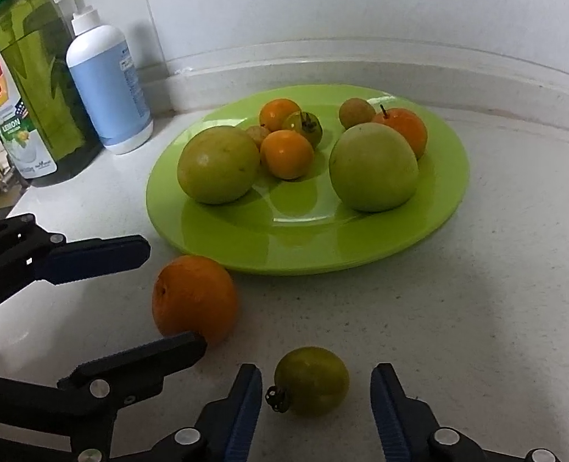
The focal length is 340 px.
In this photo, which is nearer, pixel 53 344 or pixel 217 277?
pixel 217 277

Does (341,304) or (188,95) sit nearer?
(341,304)

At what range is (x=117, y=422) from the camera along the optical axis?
0.131m

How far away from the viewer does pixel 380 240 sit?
0.162 m

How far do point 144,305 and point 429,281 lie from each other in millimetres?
156

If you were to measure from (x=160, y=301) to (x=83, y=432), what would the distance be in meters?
0.069

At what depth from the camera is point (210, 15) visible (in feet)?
0.942

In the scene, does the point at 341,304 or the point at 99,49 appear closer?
the point at 341,304

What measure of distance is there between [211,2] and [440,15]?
215 millimetres

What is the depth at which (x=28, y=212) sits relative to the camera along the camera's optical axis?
292mm

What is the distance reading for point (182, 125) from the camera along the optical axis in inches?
13.19

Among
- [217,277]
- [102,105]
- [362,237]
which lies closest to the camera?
[217,277]

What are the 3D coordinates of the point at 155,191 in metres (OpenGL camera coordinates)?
(-0.089, 0.029, -0.221)

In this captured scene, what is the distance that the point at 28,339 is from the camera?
0.572 ft

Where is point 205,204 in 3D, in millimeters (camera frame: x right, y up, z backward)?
(-50, 18, -211)

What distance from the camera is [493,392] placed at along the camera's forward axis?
0.376ft

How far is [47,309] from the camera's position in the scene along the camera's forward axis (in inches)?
7.48

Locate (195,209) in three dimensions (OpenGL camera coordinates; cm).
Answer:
(-5.6, 1.4, -20.7)

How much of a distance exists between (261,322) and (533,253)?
0.534ft

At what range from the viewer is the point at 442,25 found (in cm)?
24.9

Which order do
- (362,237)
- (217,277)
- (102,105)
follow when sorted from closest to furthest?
(217,277), (362,237), (102,105)

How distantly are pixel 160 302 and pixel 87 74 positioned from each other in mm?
243

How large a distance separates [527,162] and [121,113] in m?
0.362
